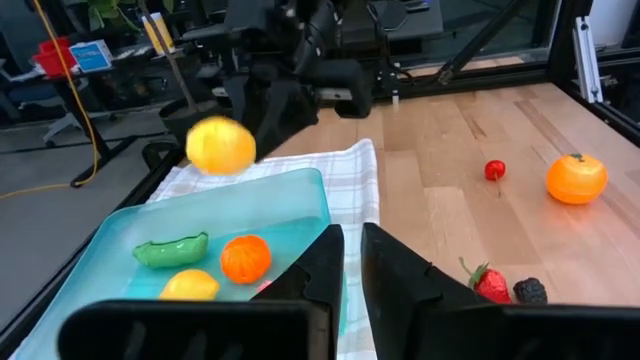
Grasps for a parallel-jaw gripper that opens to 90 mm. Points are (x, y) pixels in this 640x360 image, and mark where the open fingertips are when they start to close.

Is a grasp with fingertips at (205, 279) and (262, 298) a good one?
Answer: No

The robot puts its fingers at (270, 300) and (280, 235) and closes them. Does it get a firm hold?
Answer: No

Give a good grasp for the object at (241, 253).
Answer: [[217, 284], [280, 252]]

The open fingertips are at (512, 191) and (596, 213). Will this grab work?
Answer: No

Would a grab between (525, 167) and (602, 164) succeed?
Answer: No

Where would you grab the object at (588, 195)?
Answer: [[533, 186], [621, 187]]

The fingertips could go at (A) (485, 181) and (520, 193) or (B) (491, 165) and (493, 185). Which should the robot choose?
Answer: B

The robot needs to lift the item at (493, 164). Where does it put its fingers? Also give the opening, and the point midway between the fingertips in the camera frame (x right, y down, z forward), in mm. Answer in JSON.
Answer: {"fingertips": [[478, 175], [510, 174]], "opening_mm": 38, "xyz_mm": [221, -11, 415]}

